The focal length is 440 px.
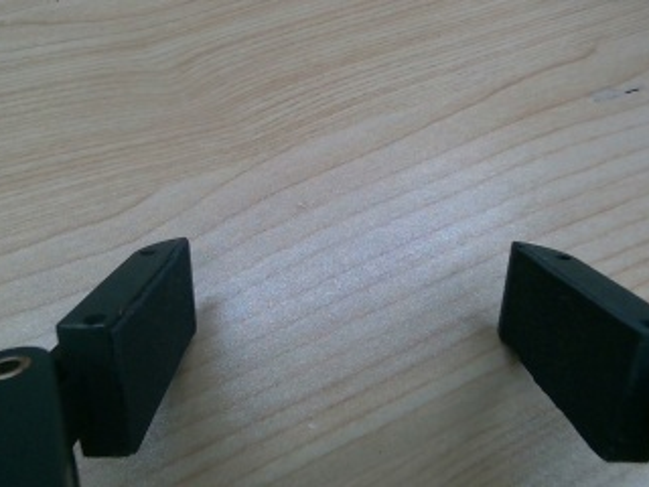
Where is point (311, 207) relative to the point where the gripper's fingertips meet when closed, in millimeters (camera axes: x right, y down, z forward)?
(-9, -17, 8)

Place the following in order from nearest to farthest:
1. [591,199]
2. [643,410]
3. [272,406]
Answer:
[643,410] → [272,406] → [591,199]

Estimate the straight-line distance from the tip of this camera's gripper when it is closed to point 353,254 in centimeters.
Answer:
0.6

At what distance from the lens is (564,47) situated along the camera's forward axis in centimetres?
15.9

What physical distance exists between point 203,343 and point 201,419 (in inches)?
0.66

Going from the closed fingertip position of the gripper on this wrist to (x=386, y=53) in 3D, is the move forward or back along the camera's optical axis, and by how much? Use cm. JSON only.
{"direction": "forward", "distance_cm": 4.0}

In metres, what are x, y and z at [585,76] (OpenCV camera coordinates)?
(0.088, -0.057, 0.152)

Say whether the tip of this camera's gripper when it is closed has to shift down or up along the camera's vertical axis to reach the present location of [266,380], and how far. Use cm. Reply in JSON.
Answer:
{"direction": "down", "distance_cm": 2.3}

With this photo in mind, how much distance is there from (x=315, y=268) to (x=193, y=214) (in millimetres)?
37

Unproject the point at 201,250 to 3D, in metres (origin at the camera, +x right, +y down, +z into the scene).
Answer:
(-0.032, 0.002, 0.114)

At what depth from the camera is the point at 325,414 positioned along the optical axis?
9.6 centimetres

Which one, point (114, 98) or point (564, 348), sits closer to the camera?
point (564, 348)

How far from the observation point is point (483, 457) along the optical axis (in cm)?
9.4

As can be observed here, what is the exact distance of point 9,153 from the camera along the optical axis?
126mm

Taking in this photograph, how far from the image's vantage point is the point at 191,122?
0.441ft

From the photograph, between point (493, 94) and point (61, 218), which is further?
point (493, 94)

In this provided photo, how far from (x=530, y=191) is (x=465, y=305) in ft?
0.14

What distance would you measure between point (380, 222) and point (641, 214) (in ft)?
0.24

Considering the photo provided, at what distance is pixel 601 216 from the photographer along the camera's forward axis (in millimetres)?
125

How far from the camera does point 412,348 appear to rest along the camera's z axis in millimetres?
104

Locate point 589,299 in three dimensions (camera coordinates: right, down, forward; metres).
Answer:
(0.039, 0.008, 0.067)

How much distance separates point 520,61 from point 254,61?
92mm

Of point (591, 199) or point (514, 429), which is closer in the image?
point (514, 429)

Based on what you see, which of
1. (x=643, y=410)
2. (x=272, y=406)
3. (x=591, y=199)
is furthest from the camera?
(x=591, y=199)

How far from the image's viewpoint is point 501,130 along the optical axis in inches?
5.45

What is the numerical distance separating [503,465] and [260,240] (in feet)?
0.25

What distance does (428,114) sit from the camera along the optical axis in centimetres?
14.0
